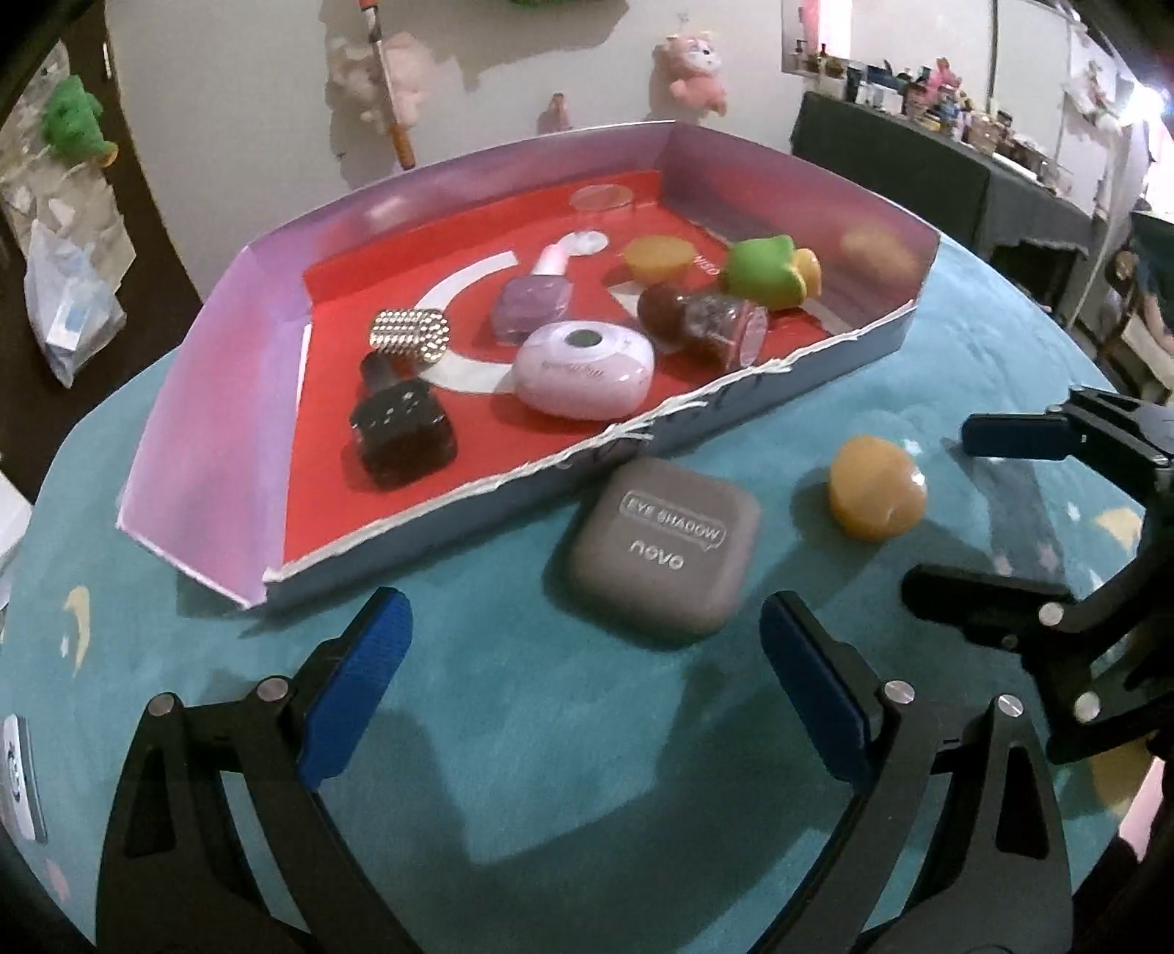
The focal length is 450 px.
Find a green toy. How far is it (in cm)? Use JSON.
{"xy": [760, 273], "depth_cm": 18.2}
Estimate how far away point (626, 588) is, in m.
0.114
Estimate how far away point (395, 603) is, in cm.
10.2
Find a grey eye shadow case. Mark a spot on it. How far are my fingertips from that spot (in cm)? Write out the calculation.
Where the fingertips would meet: pixel (581, 587), depth ≈ 13.1 cm
Grey eye shadow case: pixel (662, 551), depth ≈ 11.7 cm
Forward = object depth - fingertip depth = 11.7 - 13.1 = -1.4 cm
Right of the fingertips ≈ 2.1 cm
Down from the fingertips ≈ -1.3 cm
Total distance = √(forward² + right² + down²) = √((-1.4)² + 2.1² + (-1.3)²) = 2.8 cm
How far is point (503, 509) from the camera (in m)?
0.128
